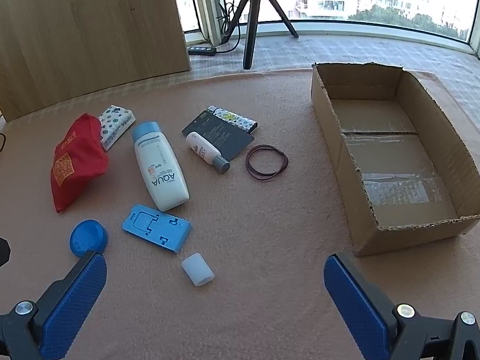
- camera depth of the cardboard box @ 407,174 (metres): 0.261
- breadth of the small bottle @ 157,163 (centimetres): 4.6
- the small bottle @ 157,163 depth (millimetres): 305
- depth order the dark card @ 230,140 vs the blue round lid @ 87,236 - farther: dark card
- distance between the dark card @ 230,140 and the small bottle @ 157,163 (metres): 0.099
